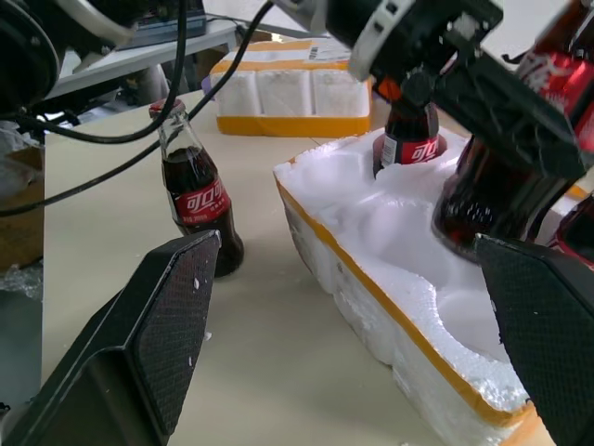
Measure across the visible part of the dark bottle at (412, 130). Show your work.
Physical size ≈ 6.0 cm
Edges: (376, 140), (438, 124)
Apparent size = √((438 − 376)² + (140 − 124)²) = 64 px
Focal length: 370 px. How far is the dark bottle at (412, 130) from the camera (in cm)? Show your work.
Depth = focal length × physical size / apparent size = 370 × 6.0 / 64 = 34.7 cm
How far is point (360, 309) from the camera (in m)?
0.264
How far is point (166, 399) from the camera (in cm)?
6.6
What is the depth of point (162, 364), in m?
0.065
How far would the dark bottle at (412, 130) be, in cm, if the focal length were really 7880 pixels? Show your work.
Depth = focal length × physical size / apparent size = 7880 × 6.0 / 64 = 738.8 cm
